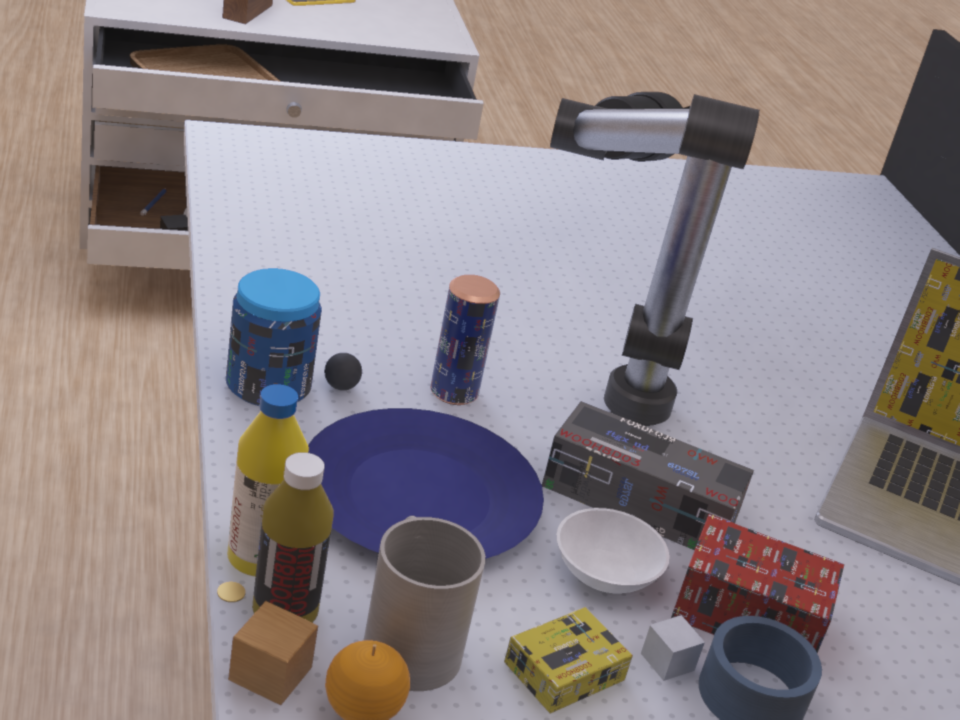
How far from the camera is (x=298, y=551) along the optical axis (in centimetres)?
109.7

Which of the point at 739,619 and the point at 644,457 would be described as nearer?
the point at 739,619

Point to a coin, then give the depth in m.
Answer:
[231, 592], 1.167 m

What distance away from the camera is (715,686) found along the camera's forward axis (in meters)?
1.142

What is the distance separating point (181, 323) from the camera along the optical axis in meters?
2.609

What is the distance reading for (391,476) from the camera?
1334mm

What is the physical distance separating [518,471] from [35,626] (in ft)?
2.942

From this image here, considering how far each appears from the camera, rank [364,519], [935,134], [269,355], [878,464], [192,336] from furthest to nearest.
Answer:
[192,336] → [935,134] → [878,464] → [269,355] → [364,519]

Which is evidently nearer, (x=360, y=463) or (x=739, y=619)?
(x=739, y=619)

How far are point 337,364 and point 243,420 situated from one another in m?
0.115

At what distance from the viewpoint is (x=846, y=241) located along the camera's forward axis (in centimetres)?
197.5

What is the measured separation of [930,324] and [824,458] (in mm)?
189

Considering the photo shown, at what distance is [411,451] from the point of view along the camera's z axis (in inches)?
54.04

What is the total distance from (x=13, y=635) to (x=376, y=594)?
0.995 metres

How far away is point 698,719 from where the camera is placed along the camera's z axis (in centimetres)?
114.2

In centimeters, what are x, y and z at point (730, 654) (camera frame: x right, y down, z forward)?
(21.7, 25.5, 119.7)

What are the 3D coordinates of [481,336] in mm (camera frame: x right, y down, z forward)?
(2, -24, 1414)

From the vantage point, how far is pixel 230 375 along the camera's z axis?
54.91 inches
